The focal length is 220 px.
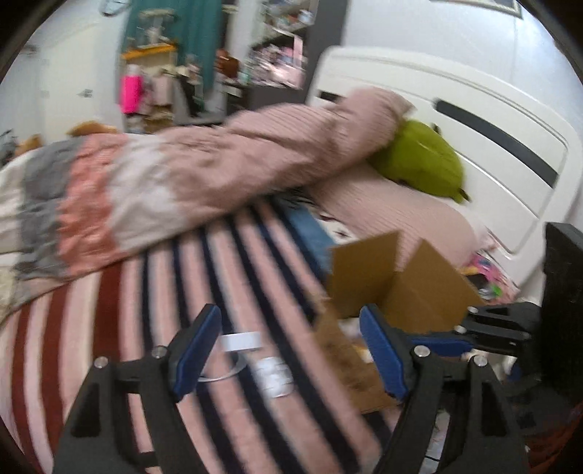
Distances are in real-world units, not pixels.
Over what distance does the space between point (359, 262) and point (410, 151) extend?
0.502m

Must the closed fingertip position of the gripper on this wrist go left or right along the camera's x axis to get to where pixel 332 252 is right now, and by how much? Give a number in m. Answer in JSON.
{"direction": "right", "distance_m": 0.048}

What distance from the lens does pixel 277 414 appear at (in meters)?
0.240

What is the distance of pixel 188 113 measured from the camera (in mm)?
1452

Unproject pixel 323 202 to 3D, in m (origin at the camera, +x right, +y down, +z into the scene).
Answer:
(0.091, -0.125, 0.612)

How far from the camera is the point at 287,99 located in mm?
1219

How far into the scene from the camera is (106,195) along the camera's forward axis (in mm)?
354

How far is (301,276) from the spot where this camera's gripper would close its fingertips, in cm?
30.7

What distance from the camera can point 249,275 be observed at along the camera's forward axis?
420 millimetres

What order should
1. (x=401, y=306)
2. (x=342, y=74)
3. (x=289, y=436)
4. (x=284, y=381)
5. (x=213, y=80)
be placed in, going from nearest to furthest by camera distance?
1. (x=289, y=436)
2. (x=284, y=381)
3. (x=401, y=306)
4. (x=342, y=74)
5. (x=213, y=80)

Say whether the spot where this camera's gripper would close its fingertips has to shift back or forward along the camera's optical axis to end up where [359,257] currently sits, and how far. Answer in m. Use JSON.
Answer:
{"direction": "forward", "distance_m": 0.141}

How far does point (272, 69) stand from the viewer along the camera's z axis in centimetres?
121.0

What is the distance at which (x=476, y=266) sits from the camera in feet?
1.330

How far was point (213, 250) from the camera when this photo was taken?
45.7 cm

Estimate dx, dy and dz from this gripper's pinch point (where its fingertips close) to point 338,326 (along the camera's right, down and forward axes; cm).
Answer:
(5.7, 5.9, 11.8)

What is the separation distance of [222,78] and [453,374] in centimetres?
295.7

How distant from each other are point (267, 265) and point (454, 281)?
0.335 metres

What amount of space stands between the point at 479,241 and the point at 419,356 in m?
0.639

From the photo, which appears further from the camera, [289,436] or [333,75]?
[333,75]

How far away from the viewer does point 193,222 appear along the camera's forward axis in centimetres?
45.3

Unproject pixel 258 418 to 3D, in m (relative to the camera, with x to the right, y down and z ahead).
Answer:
(-0.043, 0.229, 0.233)

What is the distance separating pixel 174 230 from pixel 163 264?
7.8 centimetres

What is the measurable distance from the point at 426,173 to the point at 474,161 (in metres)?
0.226

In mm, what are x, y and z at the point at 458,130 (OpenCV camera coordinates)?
(587, -405, 535)

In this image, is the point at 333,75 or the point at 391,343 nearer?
the point at 391,343

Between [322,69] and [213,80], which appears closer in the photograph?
[322,69]

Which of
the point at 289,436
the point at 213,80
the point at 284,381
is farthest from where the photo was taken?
the point at 213,80
